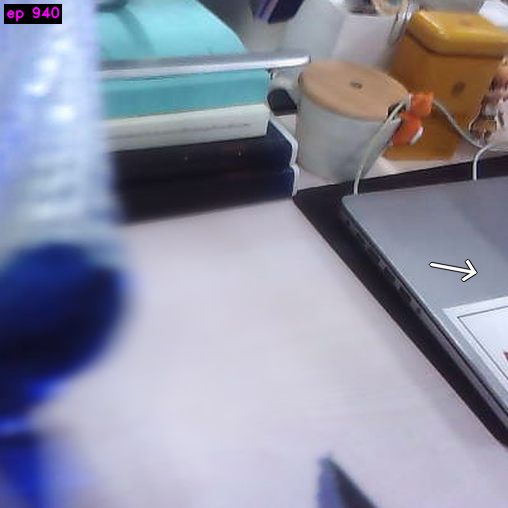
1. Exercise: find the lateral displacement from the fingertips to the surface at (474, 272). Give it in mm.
221mm to the right
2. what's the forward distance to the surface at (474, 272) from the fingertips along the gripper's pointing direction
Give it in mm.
315mm
